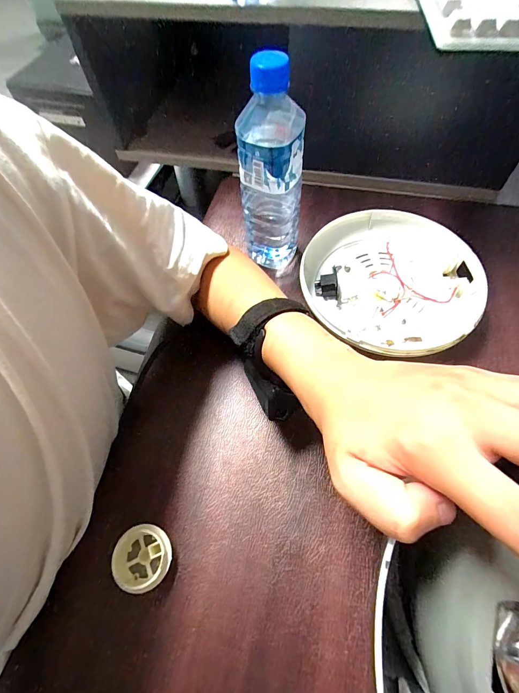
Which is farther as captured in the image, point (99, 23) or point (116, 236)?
point (99, 23)

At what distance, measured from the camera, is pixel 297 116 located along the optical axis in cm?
31.6

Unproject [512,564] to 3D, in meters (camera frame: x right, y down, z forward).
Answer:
(0.111, 0.096, 0.148)

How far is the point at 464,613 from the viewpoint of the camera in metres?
0.149

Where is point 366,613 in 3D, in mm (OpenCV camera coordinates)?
(85, 212, 268)

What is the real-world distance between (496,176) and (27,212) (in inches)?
21.33

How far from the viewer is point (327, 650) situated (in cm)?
25.9

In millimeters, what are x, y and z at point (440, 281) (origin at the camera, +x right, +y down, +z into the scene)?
(224, -80, 409)

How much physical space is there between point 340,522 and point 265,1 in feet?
1.792

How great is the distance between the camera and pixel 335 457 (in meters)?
0.164

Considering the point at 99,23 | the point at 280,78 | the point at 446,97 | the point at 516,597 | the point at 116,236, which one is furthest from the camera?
the point at 99,23

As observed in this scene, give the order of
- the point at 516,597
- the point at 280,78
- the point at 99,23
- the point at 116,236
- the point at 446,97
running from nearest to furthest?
the point at 516,597, the point at 116,236, the point at 280,78, the point at 446,97, the point at 99,23

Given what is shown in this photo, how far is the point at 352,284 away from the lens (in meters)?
0.410

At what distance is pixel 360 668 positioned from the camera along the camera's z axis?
25.3cm

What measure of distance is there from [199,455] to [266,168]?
289mm

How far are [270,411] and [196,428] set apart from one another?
0.278 feet

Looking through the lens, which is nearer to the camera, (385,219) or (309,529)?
(309,529)

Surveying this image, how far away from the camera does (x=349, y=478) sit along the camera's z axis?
0.154m

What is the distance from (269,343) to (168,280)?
111 mm

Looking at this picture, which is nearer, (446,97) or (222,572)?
(222,572)

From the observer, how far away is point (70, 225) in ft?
0.709

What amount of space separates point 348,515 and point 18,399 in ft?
0.895

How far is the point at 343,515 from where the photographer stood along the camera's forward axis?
0.990ft
